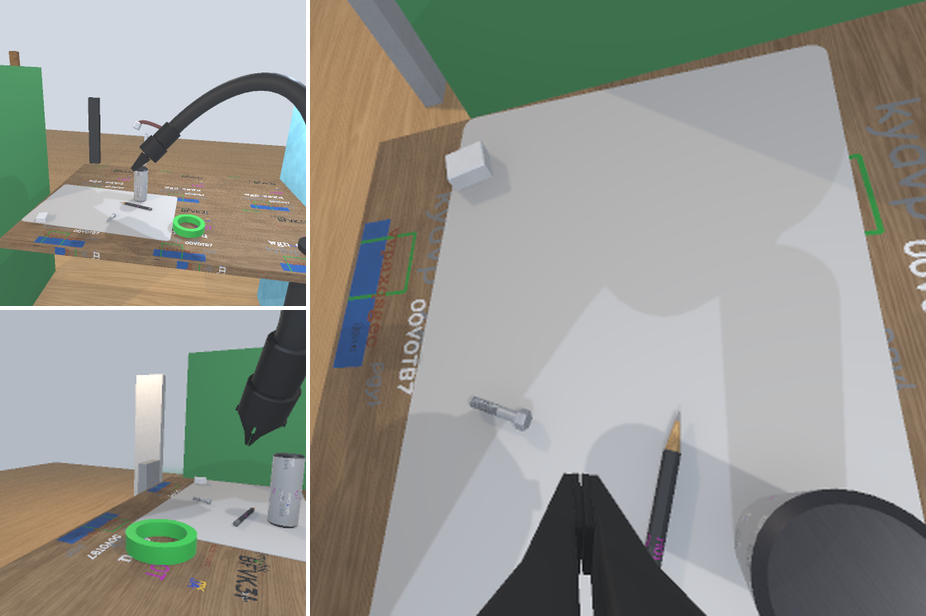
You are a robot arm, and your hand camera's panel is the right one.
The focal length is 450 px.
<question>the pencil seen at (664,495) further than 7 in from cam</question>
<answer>Yes.</answer>
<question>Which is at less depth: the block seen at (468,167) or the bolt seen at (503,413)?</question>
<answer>The bolt.</answer>
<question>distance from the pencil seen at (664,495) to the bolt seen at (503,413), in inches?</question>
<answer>About 4.5 in.</answer>
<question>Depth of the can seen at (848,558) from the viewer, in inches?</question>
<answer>About 5.3 in.</answer>
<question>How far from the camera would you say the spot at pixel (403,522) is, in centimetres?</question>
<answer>About 28.8 cm.</answer>
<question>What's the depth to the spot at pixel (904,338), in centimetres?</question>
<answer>About 28.4 cm.</answer>
